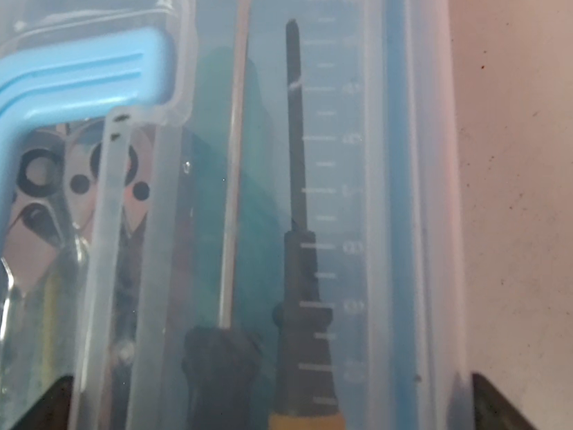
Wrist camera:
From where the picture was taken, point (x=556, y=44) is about 22.5 centimetres away.
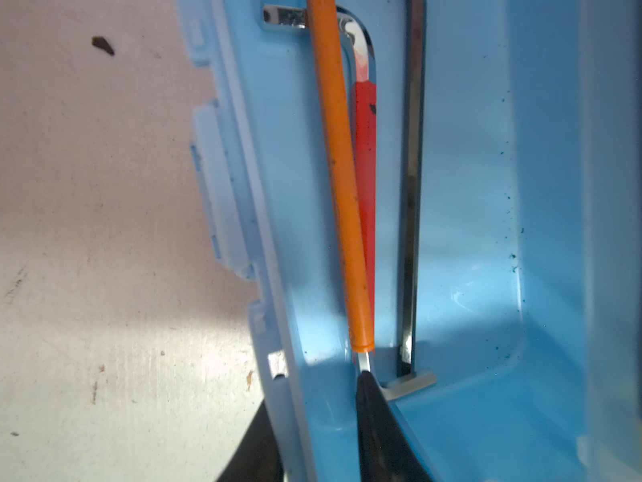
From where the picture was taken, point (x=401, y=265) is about 14.1 centimetres away.
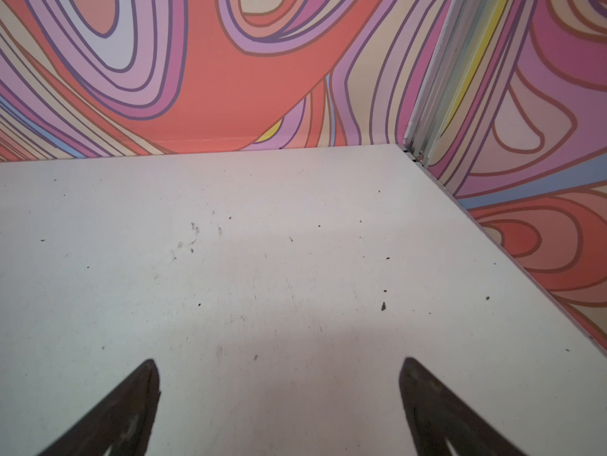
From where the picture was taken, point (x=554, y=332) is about 21.6 centimetres away.
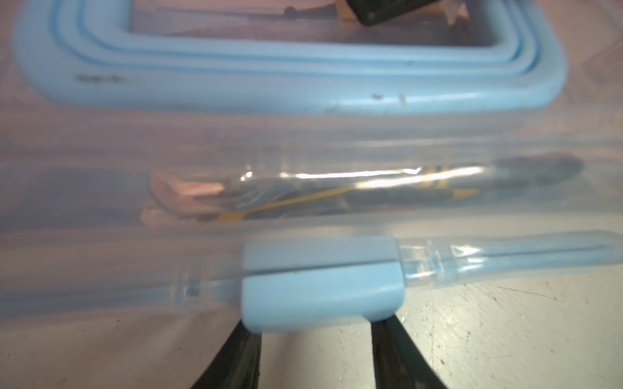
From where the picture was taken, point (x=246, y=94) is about 6.0 centimetres away.
